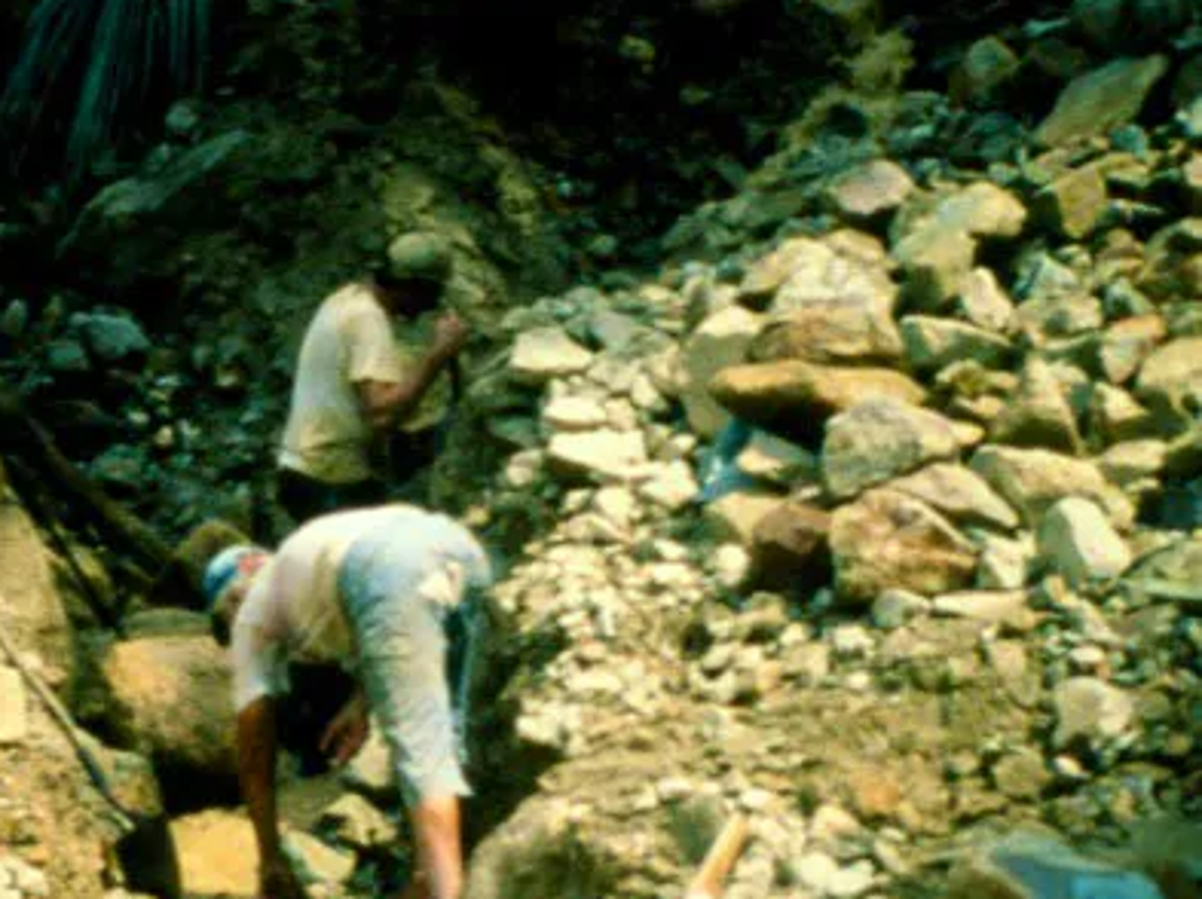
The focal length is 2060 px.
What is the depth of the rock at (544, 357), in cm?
663.3
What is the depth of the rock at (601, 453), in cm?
614.1
